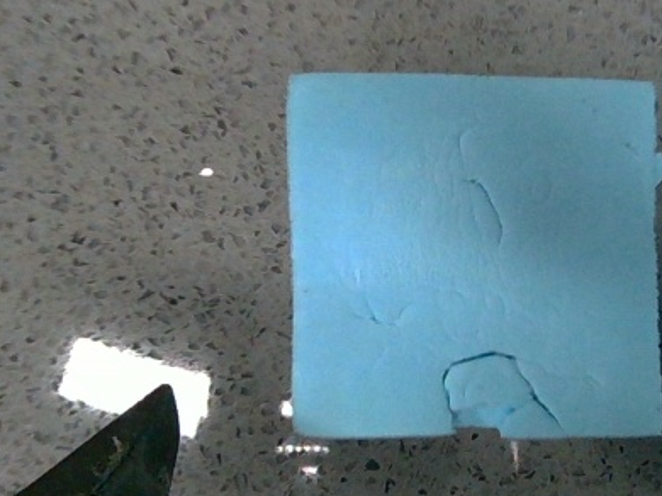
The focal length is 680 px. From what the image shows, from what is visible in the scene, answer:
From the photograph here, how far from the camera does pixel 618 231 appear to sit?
10.1 centimetres

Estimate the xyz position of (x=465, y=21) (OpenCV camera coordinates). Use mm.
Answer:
(33, -55, 163)

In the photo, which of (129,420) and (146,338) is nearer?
(129,420)

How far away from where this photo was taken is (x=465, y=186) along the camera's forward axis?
4.08 inches

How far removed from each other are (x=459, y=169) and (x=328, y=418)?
0.043 m

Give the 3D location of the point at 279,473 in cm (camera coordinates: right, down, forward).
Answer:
(-1.2, 5.2, 15.8)

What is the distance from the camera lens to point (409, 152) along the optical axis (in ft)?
0.344

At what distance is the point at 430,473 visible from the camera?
0.511ft

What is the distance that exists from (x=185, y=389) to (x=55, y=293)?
0.038 m

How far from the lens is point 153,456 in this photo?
0.091m

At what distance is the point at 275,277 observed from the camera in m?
0.161

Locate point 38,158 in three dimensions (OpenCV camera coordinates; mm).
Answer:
(-69, -21, 166)

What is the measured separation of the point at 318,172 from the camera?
0.346ft

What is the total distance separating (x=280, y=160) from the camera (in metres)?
0.163

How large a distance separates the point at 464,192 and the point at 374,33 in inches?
2.95

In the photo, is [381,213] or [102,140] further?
[102,140]

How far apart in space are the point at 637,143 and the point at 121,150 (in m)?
0.116

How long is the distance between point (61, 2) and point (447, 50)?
0.094m

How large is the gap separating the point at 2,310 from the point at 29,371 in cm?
1.6

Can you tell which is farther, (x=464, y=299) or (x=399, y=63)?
(x=399, y=63)

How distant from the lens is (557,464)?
15.4cm
